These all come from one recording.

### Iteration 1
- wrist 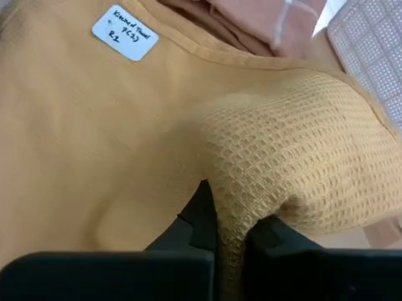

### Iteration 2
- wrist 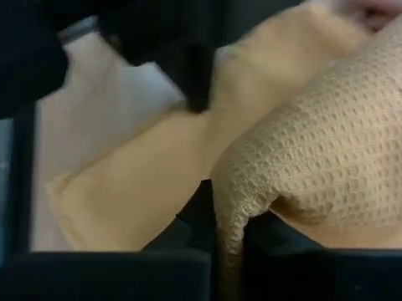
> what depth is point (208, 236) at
around 6.5 cm
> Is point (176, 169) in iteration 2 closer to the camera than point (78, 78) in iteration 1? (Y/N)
Y
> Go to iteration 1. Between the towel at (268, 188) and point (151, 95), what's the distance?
around 17.8 cm
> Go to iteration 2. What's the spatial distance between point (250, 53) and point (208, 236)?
around 16.9 cm
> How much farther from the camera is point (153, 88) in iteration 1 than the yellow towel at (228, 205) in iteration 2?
16.0 cm
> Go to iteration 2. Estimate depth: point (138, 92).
around 19.5 cm
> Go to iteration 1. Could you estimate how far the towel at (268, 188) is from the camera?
around 7.8 cm
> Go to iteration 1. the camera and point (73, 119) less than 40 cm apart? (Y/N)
Y
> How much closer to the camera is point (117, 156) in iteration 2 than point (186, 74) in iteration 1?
6.7 cm
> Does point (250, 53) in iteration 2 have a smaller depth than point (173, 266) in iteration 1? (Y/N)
N
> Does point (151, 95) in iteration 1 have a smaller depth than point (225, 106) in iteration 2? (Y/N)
N
